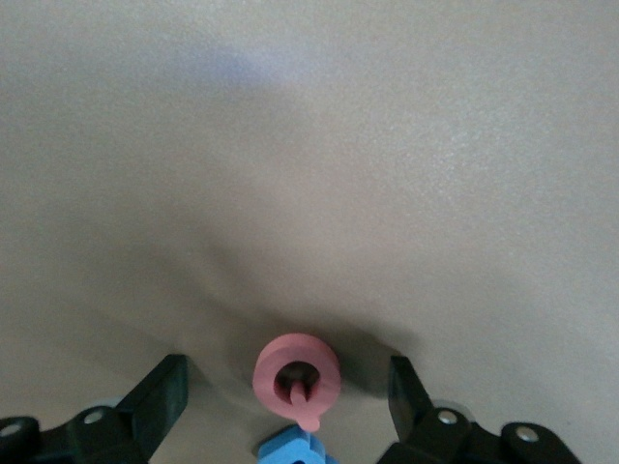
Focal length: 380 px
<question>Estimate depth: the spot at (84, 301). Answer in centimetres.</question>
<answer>13.5 centimetres</answer>
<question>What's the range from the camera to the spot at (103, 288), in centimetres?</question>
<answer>13.4 centimetres</answer>
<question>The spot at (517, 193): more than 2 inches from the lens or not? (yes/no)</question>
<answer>yes</answer>
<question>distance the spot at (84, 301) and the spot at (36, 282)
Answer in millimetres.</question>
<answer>18 millimetres</answer>
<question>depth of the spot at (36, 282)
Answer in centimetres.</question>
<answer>13.2 centimetres</answer>
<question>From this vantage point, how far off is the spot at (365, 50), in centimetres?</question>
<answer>11.6 centimetres</answer>
